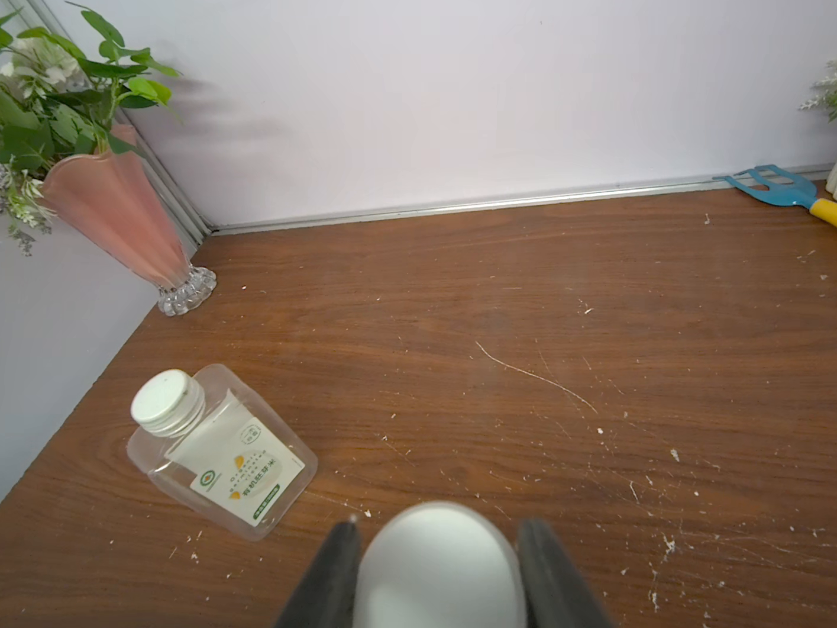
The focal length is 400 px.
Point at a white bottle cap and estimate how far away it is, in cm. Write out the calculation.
Location: (167, 406)
Opposite edges: (147, 382), (190, 425)
Size in pixels = √((190 - 147)² + (425 - 382)²) = 61 px
True size ≈ 3.9 cm
Depth = focal length · true size / size in pixels = 400 · 3.9 / 61 = 25.6 cm
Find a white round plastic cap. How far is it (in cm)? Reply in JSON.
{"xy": [439, 593], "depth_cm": 7.7}
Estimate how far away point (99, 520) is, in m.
0.398
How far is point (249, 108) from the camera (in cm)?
60.2
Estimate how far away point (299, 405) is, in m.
0.434
